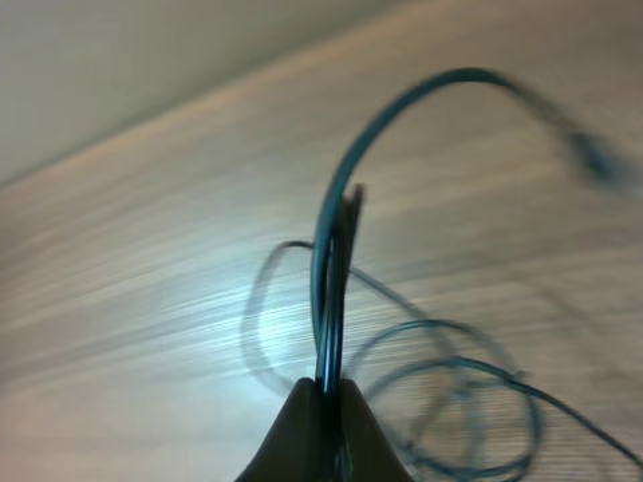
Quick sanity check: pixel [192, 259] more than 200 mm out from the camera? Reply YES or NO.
YES.
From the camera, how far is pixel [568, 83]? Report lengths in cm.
I'd say 29.0 cm.
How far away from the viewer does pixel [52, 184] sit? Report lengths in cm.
54.5 cm or so.
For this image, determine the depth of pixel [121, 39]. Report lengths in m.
0.384 m from the camera.
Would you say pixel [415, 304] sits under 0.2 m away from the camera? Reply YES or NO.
NO.
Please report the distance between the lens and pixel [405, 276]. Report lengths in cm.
Looks like 31.4 cm.
